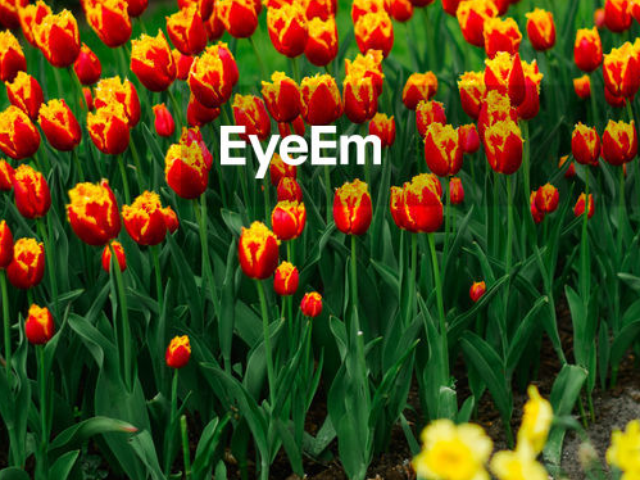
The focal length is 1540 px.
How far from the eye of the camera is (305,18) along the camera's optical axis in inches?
126

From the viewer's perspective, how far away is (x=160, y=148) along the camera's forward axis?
3399 mm

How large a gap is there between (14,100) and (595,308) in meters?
1.28

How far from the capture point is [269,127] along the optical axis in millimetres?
3292

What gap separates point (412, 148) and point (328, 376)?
2.07ft

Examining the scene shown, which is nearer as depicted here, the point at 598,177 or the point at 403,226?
the point at 403,226

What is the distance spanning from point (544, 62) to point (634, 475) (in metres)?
2.34

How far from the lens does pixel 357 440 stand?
298 centimetres

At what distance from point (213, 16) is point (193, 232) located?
50cm

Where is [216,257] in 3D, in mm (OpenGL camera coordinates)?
(-209, -34, -3141)

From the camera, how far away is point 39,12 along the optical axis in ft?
10.9

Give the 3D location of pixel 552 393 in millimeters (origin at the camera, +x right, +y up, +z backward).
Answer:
(480, -317, -3180)

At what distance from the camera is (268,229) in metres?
2.96

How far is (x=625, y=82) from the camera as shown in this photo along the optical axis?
315 cm

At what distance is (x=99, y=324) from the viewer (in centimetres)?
301

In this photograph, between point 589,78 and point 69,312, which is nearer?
point 69,312

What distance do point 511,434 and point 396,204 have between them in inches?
28.5

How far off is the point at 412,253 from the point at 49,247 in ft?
2.40

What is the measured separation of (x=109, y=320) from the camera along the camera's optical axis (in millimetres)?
3105

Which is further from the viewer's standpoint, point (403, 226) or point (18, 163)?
point (18, 163)

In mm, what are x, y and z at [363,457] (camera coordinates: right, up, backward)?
(85, -416, -2988)
